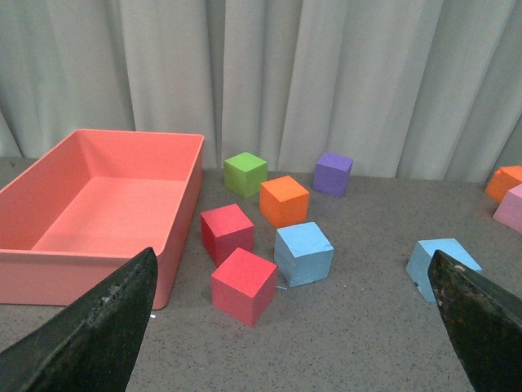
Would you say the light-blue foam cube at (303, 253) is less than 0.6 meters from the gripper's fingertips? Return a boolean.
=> True
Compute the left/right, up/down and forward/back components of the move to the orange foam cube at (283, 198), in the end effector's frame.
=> Right 0.028 meters; down 0.195 meters; forward 0.383 meters
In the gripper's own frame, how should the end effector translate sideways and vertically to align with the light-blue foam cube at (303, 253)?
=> Right 0.047 meters; down 0.205 meters
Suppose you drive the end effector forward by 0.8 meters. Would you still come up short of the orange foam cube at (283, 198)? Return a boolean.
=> False
